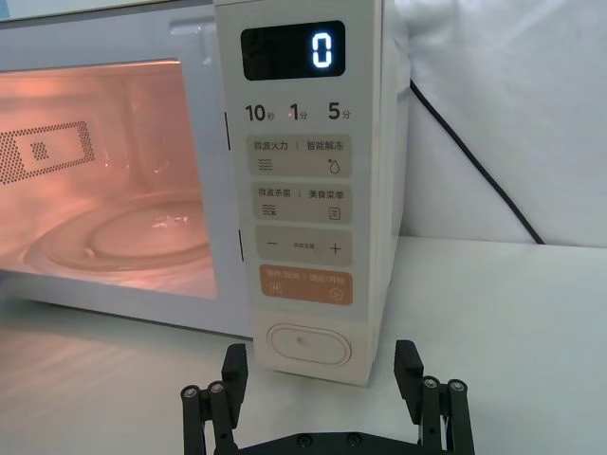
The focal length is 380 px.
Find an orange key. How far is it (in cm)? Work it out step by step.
Pixel: (305, 285)
Edge pixels: (260, 279), (352, 289)
Span in the image = √((352 − 260)² + (289 − 279)²) = 93 px
True span ≈ 5.9 cm
Depth = focal length × true span / span in the image = 380 × 5.9 / 93 = 24.1 cm
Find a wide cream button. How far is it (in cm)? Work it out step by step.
Pixel: (308, 344)
Edge pixels: (267, 337), (351, 351)
Span in the image = √((351 − 267)² + (351 − 337)²) = 85 px
True span ≈ 5.8 cm
Depth = focal length × true span / span in the image = 380 × 5.8 / 85 = 25.9 cm
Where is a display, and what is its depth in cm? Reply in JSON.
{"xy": [321, 49], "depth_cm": 17.6}
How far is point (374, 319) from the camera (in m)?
0.237
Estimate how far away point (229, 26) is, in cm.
18.4
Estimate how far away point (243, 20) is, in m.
0.181
